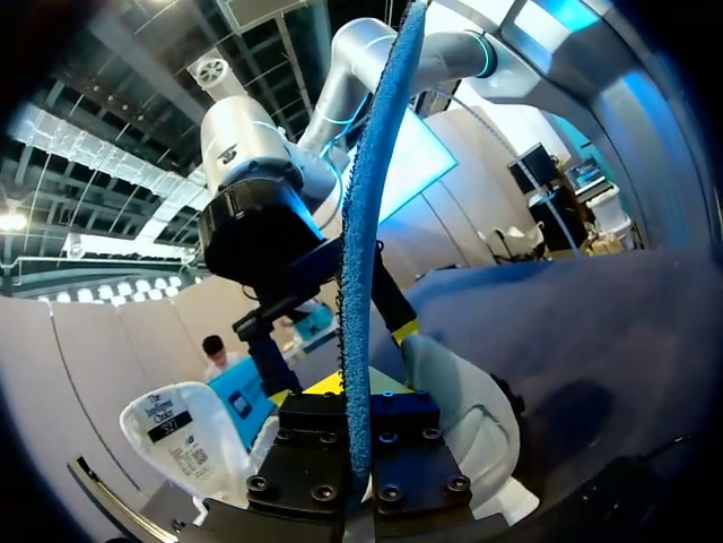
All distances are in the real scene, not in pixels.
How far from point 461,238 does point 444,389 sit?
7.176 feet

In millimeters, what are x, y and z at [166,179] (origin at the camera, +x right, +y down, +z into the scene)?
(-3993, -2015, 3420)

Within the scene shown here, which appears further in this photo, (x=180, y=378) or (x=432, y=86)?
(x=180, y=378)

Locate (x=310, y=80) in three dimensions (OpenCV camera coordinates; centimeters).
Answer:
(-105.3, -414.6, 372.2)

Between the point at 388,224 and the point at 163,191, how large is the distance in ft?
15.998

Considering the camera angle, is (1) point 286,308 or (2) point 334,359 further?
(2) point 334,359

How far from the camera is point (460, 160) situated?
2014mm

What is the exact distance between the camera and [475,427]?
78 millimetres

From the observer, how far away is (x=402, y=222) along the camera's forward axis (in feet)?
6.888

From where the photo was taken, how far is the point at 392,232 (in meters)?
2.121

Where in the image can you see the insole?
[367, 249]

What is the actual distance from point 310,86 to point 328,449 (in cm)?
577.9

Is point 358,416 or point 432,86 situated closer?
point 358,416

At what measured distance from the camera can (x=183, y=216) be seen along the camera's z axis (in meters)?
4.737

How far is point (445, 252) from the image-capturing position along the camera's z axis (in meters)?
2.077

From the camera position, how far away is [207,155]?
19.3cm

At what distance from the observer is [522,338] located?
0.215 meters

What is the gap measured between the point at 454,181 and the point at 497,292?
6.600ft
